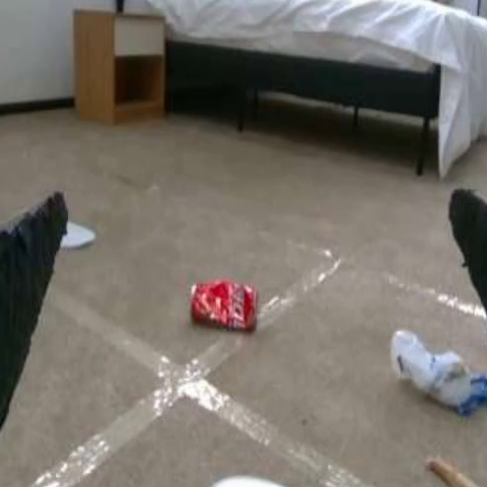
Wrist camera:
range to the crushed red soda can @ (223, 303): 0.953 meters
